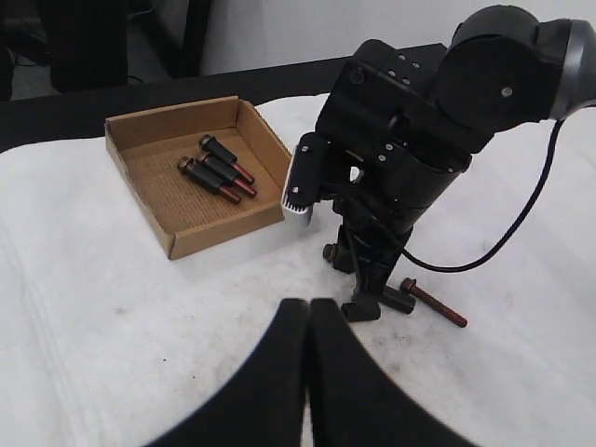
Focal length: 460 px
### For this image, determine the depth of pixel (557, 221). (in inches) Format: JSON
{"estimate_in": 24.8}

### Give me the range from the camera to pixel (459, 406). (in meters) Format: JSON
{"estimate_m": 0.411}

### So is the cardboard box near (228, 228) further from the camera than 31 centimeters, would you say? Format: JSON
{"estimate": true}

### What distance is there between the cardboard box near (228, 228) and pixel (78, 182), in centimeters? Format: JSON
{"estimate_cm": 14.9}

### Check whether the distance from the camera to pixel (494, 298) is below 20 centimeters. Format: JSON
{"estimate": false}

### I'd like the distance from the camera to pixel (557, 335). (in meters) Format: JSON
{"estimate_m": 0.498}

